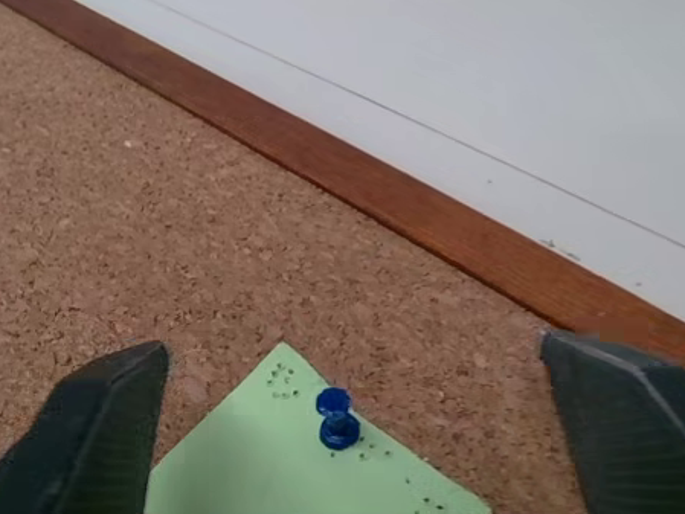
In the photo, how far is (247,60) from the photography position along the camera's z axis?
21.9 centimetres

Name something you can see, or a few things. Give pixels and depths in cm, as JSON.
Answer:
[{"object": "blue-headed pushpin", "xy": [336, 418], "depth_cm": 10.5}]

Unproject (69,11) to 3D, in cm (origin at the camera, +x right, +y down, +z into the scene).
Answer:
(-9.9, -8.9, 21.5)

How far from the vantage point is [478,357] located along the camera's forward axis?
0.123 metres

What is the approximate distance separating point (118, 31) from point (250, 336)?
0.136 meters

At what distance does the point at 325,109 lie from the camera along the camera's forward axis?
200 millimetres

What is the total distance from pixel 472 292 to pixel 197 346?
0.200 feet

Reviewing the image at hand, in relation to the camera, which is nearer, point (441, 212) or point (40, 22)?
point (441, 212)

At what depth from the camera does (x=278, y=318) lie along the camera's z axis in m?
0.129

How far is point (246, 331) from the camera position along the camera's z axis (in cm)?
12.6

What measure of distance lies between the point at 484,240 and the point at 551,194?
0.041m

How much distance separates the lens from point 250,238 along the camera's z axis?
14.4 cm

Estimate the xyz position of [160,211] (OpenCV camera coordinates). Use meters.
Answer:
(-0.045, -0.011, 0.149)

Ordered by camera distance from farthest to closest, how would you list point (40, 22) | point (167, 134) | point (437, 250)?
point (40, 22) → point (167, 134) → point (437, 250)

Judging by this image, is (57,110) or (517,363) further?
(57,110)

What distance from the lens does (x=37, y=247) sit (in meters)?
0.139

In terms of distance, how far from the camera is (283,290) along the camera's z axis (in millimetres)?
134
